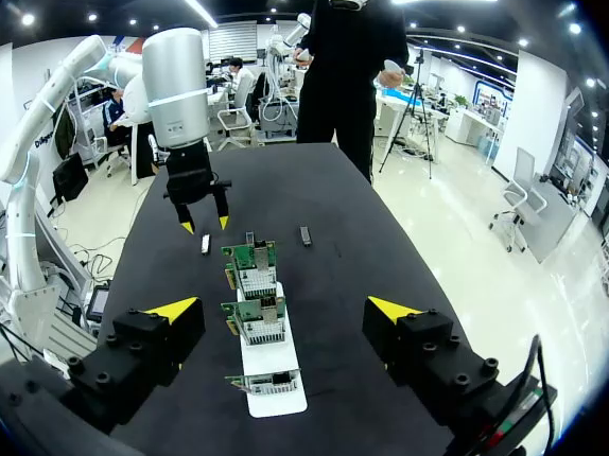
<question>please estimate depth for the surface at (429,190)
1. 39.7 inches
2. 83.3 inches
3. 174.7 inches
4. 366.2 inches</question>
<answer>2</answer>
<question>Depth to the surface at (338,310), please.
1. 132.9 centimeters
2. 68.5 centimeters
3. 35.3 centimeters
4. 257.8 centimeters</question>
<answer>3</answer>
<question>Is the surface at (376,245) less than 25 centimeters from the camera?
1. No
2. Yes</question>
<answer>1</answer>
